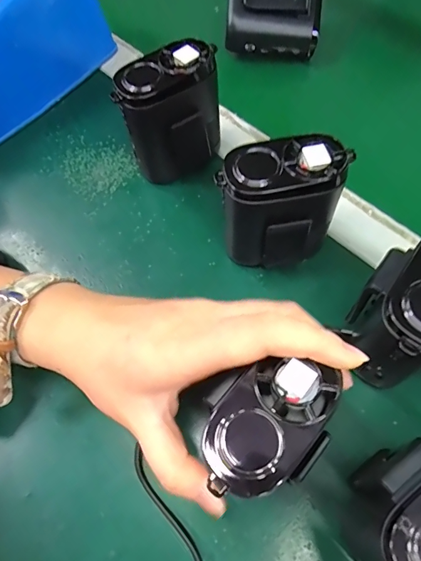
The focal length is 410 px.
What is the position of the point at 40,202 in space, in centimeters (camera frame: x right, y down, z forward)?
(-13.6, -6.2, 32.8)

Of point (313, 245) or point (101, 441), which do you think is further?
point (313, 245)

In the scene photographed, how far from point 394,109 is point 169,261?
3.709ft

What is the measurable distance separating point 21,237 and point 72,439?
0.16 meters

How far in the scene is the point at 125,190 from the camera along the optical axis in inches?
12.67

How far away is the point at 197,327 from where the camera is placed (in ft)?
0.58

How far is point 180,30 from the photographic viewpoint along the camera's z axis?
118.5 cm

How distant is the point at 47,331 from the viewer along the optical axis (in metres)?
0.21

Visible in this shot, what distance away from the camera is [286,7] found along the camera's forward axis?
0.36m

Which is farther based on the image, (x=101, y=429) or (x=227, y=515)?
(x=101, y=429)

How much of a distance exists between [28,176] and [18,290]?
16.2 cm

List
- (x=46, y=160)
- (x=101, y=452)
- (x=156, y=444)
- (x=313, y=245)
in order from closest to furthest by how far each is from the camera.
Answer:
(x=156, y=444) → (x=101, y=452) → (x=313, y=245) → (x=46, y=160)

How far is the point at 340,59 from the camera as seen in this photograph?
1115mm

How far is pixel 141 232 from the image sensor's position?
0.30 m

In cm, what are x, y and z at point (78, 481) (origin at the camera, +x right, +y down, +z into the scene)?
(-7.5, 11.5, 23.4)

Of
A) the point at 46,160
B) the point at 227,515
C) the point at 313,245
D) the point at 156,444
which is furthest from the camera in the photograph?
the point at 46,160

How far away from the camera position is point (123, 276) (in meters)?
0.29

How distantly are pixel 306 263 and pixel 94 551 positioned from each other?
8.28 inches

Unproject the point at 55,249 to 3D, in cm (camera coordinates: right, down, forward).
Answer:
(-11.4, -2.3, 30.3)

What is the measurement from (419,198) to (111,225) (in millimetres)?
1141

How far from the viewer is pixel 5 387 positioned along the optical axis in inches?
8.34

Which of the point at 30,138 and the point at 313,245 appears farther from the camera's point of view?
the point at 30,138

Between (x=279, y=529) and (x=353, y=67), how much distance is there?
120.6 centimetres
